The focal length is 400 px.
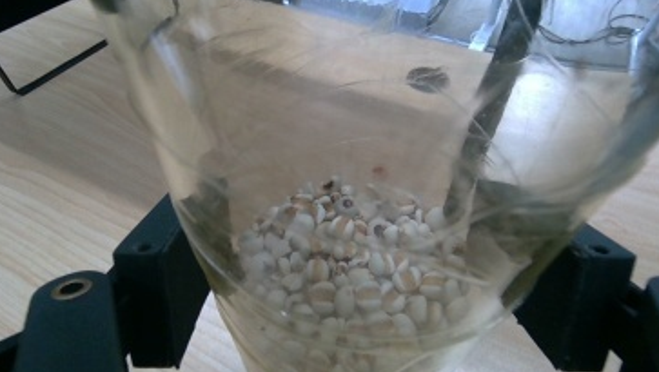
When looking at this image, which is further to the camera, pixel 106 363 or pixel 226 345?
pixel 226 345

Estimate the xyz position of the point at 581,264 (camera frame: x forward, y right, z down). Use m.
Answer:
(0.076, 0.047, 0.015)

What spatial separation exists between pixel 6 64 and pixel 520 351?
59.3 cm

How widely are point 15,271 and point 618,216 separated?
44.3 centimetres

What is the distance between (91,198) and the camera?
313mm

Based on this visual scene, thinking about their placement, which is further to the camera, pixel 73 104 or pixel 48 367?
pixel 73 104

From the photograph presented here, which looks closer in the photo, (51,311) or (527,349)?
(51,311)

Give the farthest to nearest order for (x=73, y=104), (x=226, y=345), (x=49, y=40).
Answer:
(x=49, y=40) > (x=73, y=104) > (x=226, y=345)

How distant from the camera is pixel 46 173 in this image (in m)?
0.333

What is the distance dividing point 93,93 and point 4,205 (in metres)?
0.155

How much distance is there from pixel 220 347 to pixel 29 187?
0.743ft

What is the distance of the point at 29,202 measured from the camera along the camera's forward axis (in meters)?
0.310

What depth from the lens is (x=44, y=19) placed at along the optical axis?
528mm

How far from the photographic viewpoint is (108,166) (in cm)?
33.8

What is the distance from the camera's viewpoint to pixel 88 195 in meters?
0.316

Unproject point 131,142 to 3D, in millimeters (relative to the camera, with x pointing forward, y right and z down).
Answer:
(358, -184, -41)

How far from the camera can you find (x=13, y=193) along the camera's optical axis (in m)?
0.317

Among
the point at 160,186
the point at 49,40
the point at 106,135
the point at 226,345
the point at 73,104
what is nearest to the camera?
the point at 226,345

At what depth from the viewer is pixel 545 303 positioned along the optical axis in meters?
0.086

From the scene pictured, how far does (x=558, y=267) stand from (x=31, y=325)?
0.094 metres

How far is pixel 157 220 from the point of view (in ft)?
0.272

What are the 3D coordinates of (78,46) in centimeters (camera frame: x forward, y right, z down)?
(47.7, -31.5, -17.6)

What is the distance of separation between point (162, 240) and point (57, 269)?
10.08 inches
